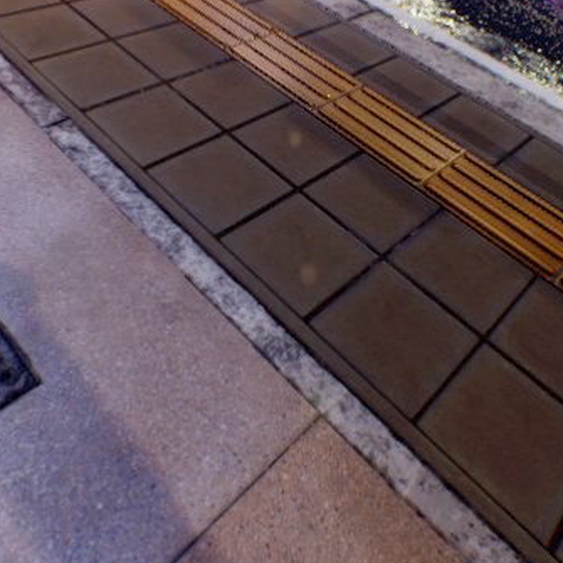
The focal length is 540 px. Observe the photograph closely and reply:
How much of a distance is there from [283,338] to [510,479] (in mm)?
579

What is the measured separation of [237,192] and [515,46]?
7.70 ft

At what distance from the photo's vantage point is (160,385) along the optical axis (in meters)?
1.24

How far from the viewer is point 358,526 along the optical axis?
113 cm

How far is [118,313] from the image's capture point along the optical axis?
1326mm

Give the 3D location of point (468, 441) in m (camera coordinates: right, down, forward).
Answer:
(0.42, 0.35, 1.26)

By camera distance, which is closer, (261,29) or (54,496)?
(54,496)

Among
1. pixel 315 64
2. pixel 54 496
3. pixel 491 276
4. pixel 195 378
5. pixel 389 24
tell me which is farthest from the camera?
pixel 389 24

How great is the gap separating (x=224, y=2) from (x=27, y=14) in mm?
839

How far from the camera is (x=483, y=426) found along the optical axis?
129 centimetres

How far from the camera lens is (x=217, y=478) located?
45.0 inches

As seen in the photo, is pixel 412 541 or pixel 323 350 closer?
pixel 412 541

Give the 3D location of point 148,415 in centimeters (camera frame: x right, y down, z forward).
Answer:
(-27, 27, 120)

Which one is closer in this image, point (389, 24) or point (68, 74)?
point (68, 74)

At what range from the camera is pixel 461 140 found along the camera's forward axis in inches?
77.1

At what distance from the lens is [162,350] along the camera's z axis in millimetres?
1286

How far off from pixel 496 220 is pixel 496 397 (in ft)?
2.06

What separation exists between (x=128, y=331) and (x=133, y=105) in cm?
89

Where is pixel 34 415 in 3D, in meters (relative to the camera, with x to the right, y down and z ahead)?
(-0.50, 0.26, 1.16)

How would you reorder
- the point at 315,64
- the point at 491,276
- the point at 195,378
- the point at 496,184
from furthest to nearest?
the point at 315,64 > the point at 496,184 > the point at 491,276 > the point at 195,378

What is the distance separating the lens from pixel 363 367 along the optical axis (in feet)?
4.37

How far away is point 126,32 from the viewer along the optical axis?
2072 mm

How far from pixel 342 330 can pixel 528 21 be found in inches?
118
